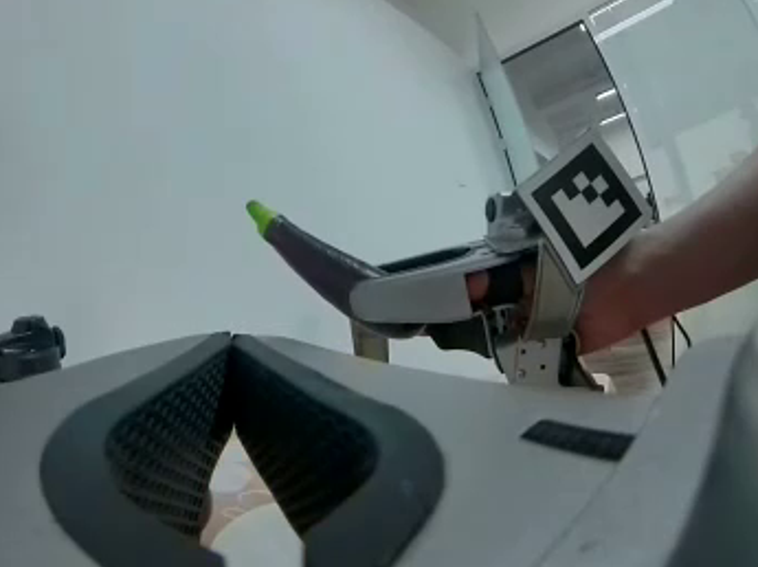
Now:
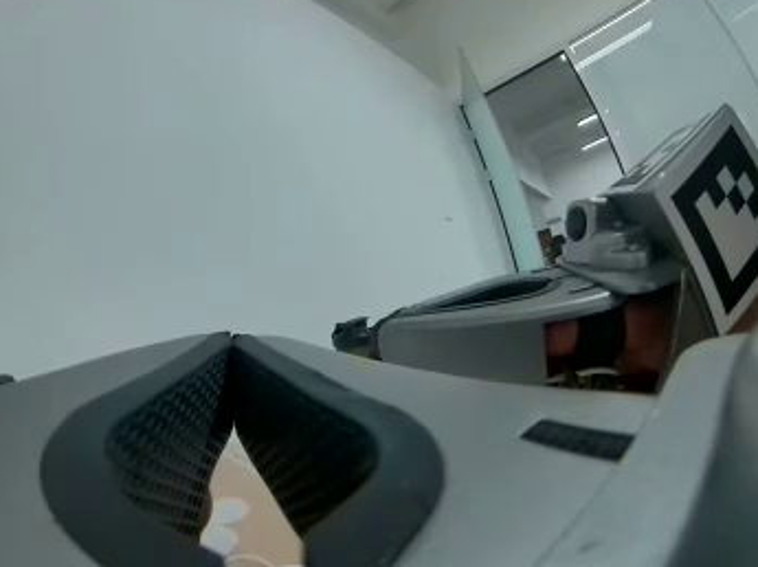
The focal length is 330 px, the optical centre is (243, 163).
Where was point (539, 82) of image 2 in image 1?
[557, 52]
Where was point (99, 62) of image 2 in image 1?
[116, 26]
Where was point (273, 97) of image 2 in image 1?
[288, 60]
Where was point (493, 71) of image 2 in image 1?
[510, 39]
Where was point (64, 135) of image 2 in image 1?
[85, 96]
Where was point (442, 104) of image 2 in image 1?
[459, 70]
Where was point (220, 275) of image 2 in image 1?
[236, 231]
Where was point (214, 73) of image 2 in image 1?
[229, 36]
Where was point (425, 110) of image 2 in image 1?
[441, 77]
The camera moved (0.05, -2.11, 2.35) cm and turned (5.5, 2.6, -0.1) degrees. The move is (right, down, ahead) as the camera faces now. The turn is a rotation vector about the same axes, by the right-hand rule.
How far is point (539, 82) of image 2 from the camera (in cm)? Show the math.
In image 1: (557, 52)
Lens distortion: too large to triangulate
Depth by eye ≈ 209.9 cm
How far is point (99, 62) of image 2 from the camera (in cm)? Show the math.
In image 1: (116, 26)
Lens distortion: too large to triangulate
Depth by eye ≈ 74.9 cm
